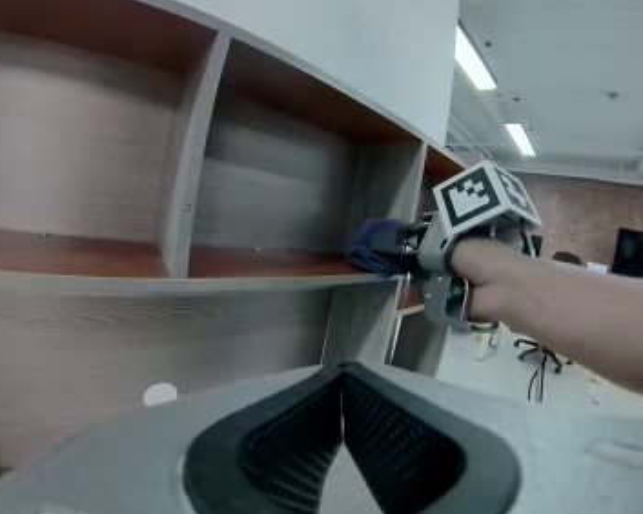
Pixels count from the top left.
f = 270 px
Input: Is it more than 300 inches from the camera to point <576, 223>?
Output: No.
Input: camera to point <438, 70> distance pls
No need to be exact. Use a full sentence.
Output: The distance between the camera and point <438, 70> comes out to 23 inches.
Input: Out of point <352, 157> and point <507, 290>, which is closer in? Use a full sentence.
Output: Comparing point <352, 157> and point <507, 290>, the smaller distance from the camera belongs to point <507, 290>.
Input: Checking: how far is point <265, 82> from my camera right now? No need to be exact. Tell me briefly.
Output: The z-distance from the camera to point <265, 82> is 11 inches.
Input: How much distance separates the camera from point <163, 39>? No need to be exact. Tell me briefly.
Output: The z-distance from the camera to point <163, 39> is 7 inches.
